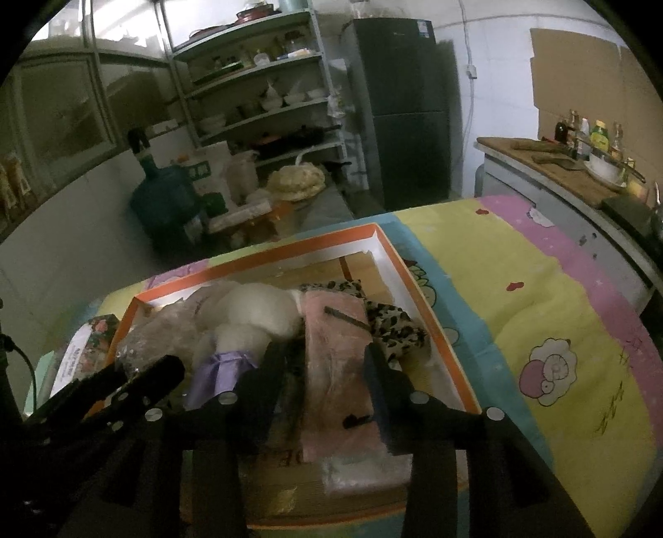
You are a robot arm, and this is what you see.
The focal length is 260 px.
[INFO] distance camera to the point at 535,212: 265 mm
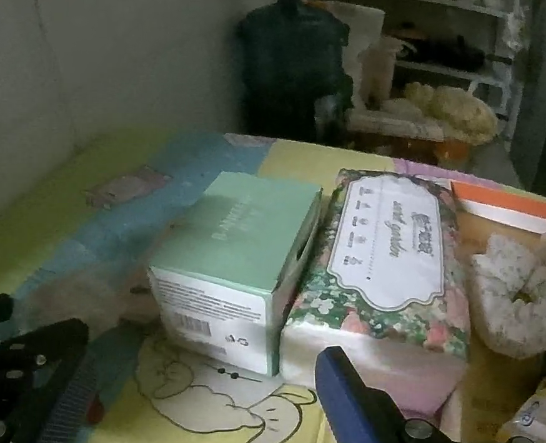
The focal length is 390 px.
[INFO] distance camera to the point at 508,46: 1503 mm
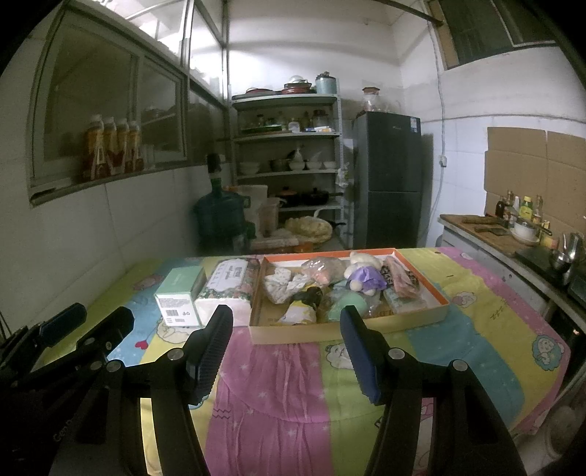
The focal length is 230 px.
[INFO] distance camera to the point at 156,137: 844 mm
